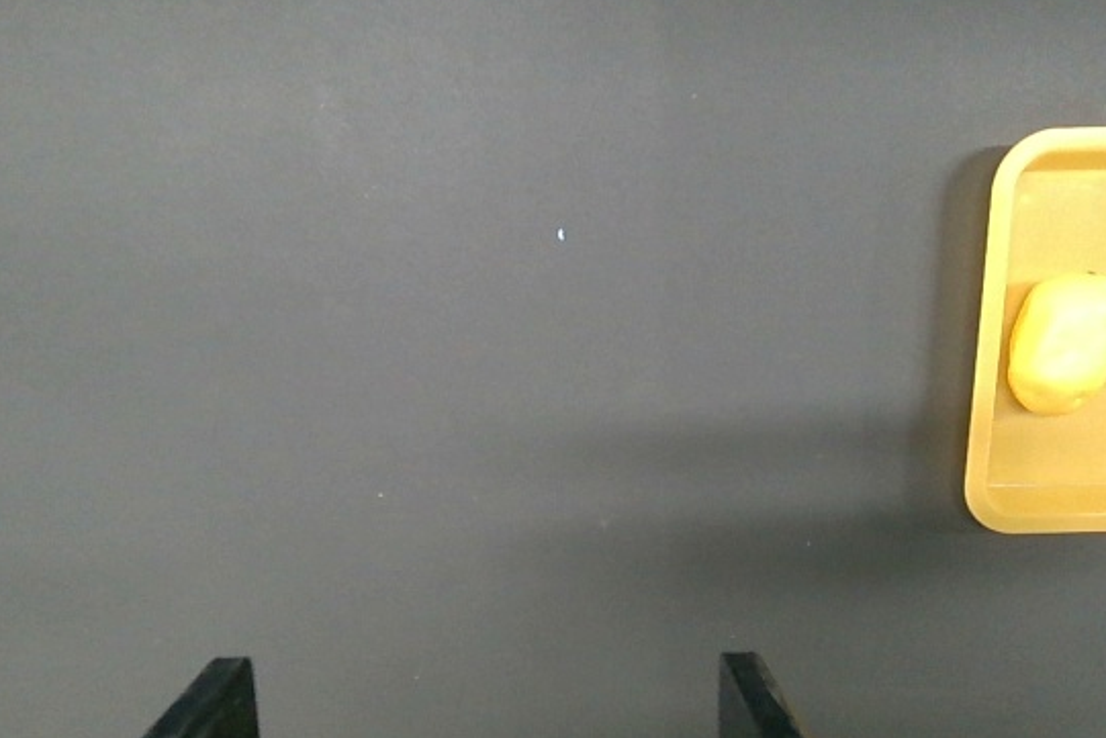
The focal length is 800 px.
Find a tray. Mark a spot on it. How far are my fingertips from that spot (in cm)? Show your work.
Where the fingertips would meet: pixel (490, 706), depth ≈ 16.4 cm
Tray: pixel (1086, 199), depth ≈ 51.7 cm
Ahead = object depth - fingertip depth = 51.7 - 16.4 = 35.3 cm
Right of the fingertips ≈ 37.0 cm
Down from the fingertips ≈ -19.9 cm
Total distance = √(ahead² + right² + down²) = √(35.3² + 37.0² + (-19.9)²) = 54.9 cm
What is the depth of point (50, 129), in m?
0.518
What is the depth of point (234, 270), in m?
0.537
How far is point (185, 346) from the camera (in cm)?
54.9
